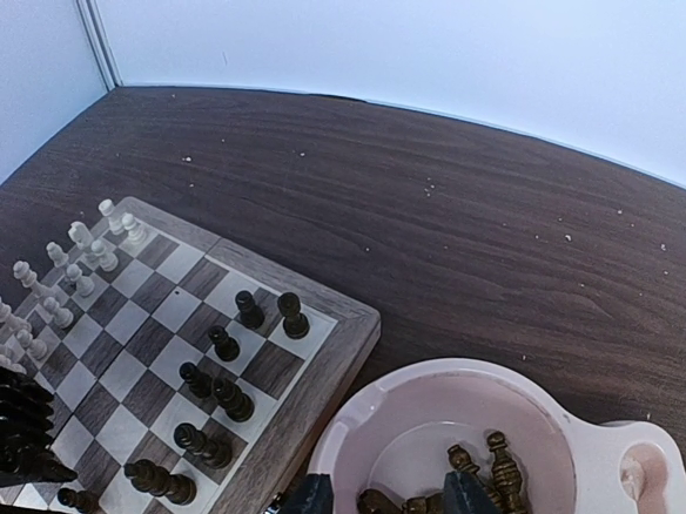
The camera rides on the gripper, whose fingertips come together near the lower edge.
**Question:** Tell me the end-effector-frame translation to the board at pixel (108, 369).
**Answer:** 19.0 centimetres left / 6.0 centimetres down / 11.8 centimetres forward

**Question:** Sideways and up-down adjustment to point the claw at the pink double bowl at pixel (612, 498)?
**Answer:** 11.5 centimetres right / 7.8 centimetres down

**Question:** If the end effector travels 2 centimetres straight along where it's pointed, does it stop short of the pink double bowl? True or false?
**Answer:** True

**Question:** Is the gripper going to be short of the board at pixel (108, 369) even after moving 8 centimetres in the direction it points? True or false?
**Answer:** True

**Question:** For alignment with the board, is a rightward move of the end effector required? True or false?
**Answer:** False

